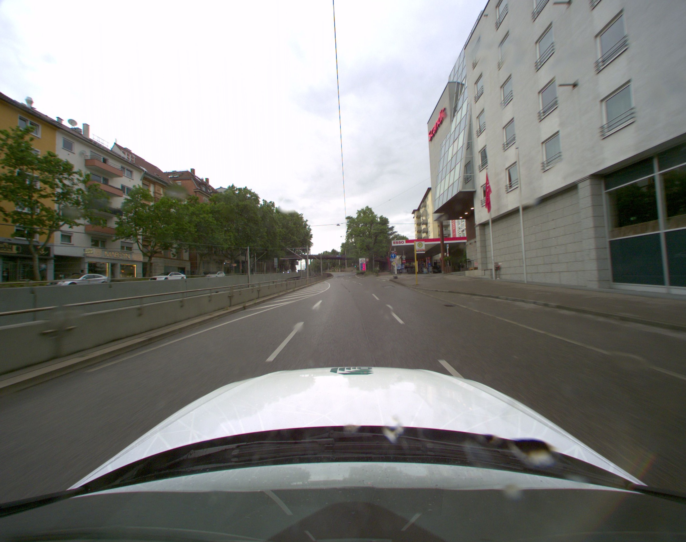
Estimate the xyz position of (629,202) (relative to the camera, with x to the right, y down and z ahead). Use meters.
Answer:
(14.73, -3.45, 13.41)

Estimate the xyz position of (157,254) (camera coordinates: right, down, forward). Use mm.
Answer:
(-31752, -2504, 42905)

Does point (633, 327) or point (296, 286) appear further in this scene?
point (296, 286)

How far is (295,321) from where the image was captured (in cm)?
787

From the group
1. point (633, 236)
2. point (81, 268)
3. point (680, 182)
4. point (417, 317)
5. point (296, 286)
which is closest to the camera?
point (417, 317)

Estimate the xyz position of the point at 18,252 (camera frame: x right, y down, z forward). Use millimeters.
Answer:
(-32703, -1661, 25514)

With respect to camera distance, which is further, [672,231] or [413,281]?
[413,281]

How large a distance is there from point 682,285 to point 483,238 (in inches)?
492

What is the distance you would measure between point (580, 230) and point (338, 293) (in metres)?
13.4

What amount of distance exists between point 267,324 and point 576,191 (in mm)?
15445

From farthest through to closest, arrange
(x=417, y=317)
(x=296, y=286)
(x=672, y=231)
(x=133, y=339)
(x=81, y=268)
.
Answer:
(x=81, y=268) > (x=296, y=286) > (x=672, y=231) > (x=417, y=317) > (x=133, y=339)

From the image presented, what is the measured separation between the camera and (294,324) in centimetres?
761

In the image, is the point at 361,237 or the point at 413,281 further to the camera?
the point at 361,237

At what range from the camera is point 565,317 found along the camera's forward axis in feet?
23.5

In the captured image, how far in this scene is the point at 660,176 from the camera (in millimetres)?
9363

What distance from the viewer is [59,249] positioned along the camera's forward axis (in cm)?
2899

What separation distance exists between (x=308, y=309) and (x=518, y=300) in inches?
337

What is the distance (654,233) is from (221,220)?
50936 mm

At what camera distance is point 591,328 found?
237 inches

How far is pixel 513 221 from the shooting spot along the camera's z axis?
17387mm

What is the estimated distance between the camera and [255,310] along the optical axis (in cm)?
1020

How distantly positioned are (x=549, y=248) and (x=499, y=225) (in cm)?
508

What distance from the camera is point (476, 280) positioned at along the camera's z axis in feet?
59.2
